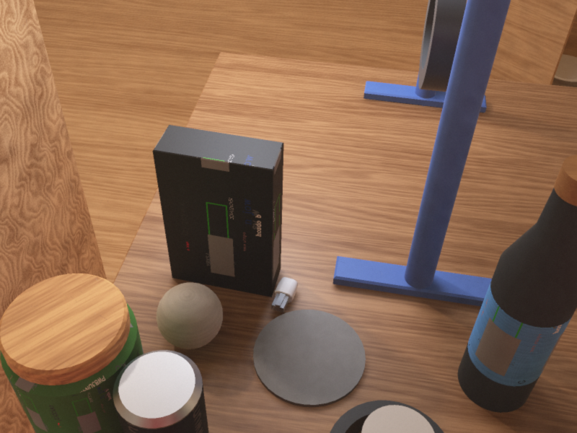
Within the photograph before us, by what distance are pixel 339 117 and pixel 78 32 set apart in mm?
1882

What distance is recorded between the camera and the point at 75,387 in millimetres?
376

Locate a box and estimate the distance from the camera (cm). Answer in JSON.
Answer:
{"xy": [221, 208], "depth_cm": 53.1}

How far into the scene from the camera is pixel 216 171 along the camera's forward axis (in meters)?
0.504

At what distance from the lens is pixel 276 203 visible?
1.748 feet

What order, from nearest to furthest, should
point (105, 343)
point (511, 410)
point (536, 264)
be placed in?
point (105, 343), point (536, 264), point (511, 410)

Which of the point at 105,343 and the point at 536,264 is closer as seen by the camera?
the point at 105,343

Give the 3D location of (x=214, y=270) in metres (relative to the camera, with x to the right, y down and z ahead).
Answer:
(-0.069, 0.050, 0.588)

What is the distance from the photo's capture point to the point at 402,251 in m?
0.645

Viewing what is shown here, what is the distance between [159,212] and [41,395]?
12.72 inches

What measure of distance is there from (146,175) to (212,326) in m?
1.329

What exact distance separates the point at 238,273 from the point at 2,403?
0.619 m

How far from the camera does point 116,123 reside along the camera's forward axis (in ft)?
6.485

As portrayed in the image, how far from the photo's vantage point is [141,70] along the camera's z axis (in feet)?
7.241

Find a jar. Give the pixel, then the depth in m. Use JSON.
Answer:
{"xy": [68, 352], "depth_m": 0.374}

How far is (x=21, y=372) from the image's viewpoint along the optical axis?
0.369 m

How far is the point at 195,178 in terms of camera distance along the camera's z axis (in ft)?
1.688

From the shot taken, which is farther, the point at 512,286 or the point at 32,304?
the point at 512,286

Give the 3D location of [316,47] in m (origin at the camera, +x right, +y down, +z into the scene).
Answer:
(0.103, -0.627, 2.353)
